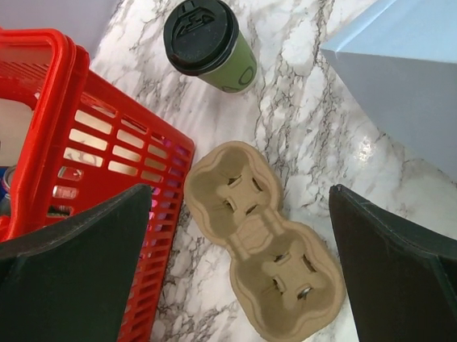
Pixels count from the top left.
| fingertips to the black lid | 9.9 inches |
